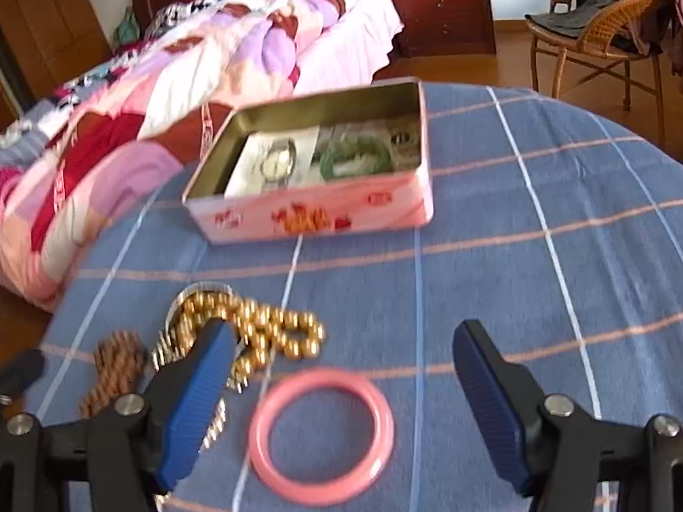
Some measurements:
(1) Which way, left or right, should the blue checked cloth near x=598, y=262 be pushed, as seen from the camera, to bring it to the middle of the picture?
Solution: left
(2) A puck slides from the blue checked cloth near x=598, y=262 horizontally toward the right border of the image. Will it go over the image's central vertical line?
Solution: no
